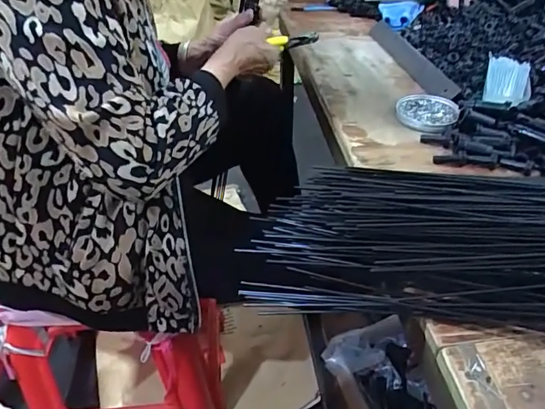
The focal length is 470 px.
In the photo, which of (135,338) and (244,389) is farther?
(135,338)

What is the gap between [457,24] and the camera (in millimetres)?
856

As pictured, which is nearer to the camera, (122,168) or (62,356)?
(122,168)

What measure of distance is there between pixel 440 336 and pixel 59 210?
19.73 inches

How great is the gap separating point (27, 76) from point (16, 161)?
149 millimetres

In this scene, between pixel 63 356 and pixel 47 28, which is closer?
pixel 47 28

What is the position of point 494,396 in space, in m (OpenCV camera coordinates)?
(0.165, 0.143, 0.331)

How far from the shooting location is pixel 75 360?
121.6 centimetres

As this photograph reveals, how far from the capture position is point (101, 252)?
64.9 cm

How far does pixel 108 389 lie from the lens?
111.7cm

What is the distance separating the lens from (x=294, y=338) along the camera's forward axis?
119.4cm

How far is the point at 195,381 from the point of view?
95.4cm

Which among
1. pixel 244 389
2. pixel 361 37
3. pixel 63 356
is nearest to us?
pixel 361 37

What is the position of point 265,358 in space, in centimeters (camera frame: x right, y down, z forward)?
(-1.6, 38.6, 115.0)

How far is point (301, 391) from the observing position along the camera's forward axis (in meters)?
1.148

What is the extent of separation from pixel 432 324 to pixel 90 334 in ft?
3.549

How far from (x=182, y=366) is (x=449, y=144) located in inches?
25.85

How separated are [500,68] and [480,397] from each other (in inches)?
20.89

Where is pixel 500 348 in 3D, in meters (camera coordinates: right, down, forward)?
(0.183, 0.116, 0.360)

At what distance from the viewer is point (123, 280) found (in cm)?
66.8

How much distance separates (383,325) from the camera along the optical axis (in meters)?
0.965

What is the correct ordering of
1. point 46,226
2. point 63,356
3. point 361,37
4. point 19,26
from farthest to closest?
point 63,356 > point 361,37 > point 46,226 > point 19,26

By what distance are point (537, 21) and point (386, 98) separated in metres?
0.332
